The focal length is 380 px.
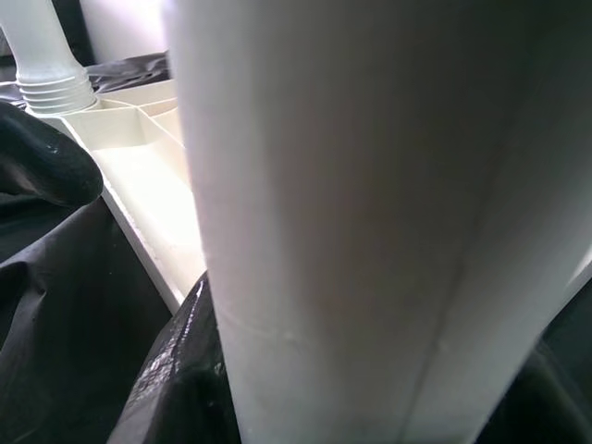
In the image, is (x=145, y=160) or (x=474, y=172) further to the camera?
(x=145, y=160)

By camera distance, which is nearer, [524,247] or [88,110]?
[524,247]

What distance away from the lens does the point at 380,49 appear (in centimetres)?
4.1

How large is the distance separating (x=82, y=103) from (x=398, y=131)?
357 millimetres

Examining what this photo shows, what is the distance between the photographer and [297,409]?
0.057m

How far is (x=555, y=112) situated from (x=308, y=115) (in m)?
0.028

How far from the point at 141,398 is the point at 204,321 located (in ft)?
0.048

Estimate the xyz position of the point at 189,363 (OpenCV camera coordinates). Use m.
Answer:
(-0.017, 0.023, 0.059)

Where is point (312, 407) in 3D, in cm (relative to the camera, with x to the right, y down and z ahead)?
(0.3, 2.9, 5.7)

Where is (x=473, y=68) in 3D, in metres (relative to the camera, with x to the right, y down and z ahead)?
(0.019, -0.016, 0.040)

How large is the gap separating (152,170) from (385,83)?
280 millimetres

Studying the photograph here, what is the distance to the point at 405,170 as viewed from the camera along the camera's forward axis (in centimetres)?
4.6

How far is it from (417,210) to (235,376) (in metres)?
0.039

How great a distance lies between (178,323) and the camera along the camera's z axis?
66mm

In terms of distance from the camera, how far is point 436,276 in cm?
5.2

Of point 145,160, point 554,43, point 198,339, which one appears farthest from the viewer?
point 145,160

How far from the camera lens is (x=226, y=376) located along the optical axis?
59 millimetres

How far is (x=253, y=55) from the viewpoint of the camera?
0.146ft

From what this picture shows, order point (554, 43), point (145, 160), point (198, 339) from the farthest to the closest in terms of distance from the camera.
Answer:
point (145, 160) → point (198, 339) → point (554, 43)

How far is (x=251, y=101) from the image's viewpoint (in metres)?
0.047

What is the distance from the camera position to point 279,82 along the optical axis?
0.148ft

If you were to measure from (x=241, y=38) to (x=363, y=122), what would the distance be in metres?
0.017
